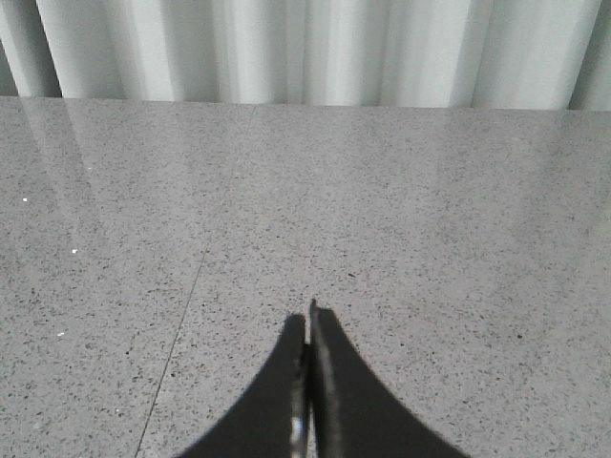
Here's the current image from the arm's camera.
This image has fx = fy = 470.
camera to pixel (537, 411) distance pls
Answer in millimeters.
=> 281 millimetres.
I need the depth offset of pixel (163, 397) relative to pixel (364, 438), please. Answer in millimeters.
=> 221 millimetres.
I'd like to know which is nearer the camera: pixel (469, 88) or pixel (531, 245).
=> Pixel (531, 245).
Pixel (531, 245) and pixel (19, 72): distance (millimeters)?
=> 687 millimetres.
